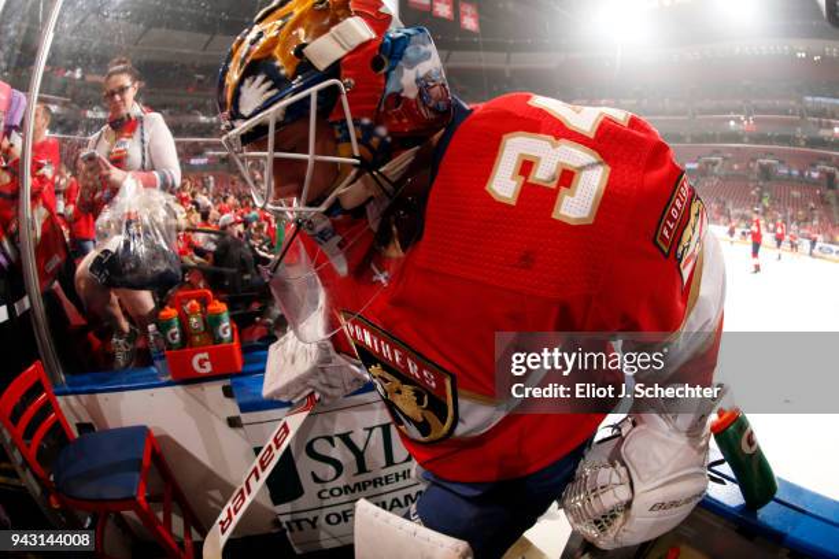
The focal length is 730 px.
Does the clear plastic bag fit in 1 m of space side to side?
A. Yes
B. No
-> A.
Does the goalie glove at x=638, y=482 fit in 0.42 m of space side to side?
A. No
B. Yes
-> B.
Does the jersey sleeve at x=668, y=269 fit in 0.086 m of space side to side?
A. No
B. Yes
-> A.
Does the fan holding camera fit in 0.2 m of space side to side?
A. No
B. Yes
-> A.
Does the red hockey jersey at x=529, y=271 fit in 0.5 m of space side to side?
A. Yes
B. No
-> B.
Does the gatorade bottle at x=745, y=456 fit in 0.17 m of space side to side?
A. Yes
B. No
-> A.
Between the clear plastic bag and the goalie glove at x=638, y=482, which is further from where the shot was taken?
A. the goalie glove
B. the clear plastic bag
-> B.
